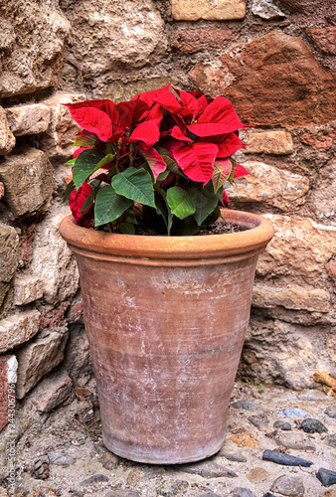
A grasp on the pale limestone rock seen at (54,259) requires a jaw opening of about 0.09 meters.
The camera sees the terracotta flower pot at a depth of 1.33 meters.
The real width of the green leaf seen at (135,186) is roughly 0.06 meters.
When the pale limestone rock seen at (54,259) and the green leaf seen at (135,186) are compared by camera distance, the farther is the pale limestone rock.
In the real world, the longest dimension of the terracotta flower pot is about 0.42 meters.
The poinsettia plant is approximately 0.32 meters in width.
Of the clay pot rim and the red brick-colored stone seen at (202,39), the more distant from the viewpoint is the red brick-colored stone.
